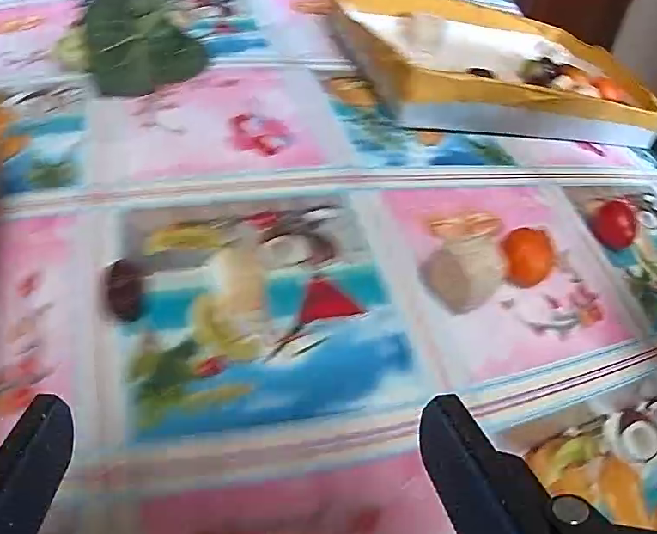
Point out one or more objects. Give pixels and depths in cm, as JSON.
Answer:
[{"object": "red fruit", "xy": [615, 221], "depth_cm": 31.0}, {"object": "dark fruit", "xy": [126, 291], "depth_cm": 21.1}, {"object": "pale chunk", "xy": [461, 274], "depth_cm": 24.0}]

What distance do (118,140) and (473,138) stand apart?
248 mm

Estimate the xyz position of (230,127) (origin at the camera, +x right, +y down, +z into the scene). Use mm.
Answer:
(-61, -88, 323)

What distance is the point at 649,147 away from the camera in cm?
44.8

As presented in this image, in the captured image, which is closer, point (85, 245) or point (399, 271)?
point (85, 245)

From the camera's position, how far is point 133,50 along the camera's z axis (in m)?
0.323

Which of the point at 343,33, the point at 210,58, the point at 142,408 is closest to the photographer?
the point at 142,408

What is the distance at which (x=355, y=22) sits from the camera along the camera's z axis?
1.265 feet

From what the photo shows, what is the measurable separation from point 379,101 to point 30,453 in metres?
0.351

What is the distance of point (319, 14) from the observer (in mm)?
471

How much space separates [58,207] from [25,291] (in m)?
0.057

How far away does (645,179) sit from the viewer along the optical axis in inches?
15.74

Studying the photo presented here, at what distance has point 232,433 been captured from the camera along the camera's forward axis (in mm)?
194

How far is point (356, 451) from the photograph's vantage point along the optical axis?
0.199 meters

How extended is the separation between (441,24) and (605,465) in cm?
39.6

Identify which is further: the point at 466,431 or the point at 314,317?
the point at 314,317

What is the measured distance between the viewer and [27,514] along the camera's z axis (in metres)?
0.076

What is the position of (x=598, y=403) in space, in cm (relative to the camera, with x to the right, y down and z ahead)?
(13.8, 6.8, 23.6)
